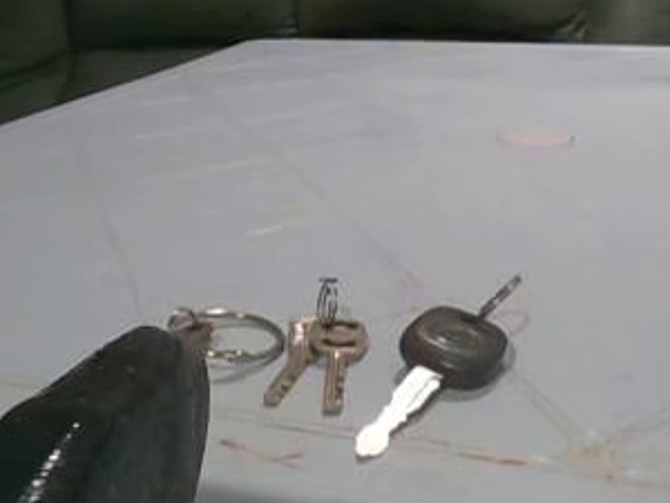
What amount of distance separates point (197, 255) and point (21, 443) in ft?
1.123

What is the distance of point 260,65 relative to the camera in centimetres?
86.5

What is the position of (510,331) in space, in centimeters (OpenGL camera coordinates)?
(6.4, -2.9, -32.1)

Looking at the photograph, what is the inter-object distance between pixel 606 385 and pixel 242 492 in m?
0.120

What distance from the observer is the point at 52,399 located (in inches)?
3.03

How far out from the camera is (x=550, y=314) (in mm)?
334

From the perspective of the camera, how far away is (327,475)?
25.0 cm

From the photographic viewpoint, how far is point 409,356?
0.963ft

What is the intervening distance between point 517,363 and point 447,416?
41 millimetres

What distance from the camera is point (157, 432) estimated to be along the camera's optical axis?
3.34 inches

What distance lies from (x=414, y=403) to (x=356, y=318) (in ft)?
0.228

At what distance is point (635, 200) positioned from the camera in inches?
17.97

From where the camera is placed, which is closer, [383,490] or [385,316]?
[383,490]

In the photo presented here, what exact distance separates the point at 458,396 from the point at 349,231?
0.163 m

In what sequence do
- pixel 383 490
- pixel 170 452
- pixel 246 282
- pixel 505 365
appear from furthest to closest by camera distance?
pixel 246 282 → pixel 505 365 → pixel 383 490 → pixel 170 452

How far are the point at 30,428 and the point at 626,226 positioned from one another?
383 millimetres

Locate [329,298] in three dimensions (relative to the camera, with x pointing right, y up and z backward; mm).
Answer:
(-2, -19, -356)

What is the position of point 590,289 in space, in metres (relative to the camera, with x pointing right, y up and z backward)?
(0.103, -0.015, -0.354)

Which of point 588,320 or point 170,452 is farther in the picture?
point 588,320

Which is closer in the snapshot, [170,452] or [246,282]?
[170,452]

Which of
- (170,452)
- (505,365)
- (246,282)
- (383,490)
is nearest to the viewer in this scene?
(170,452)

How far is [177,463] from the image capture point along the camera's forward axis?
91 millimetres

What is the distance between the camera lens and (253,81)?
0.802m
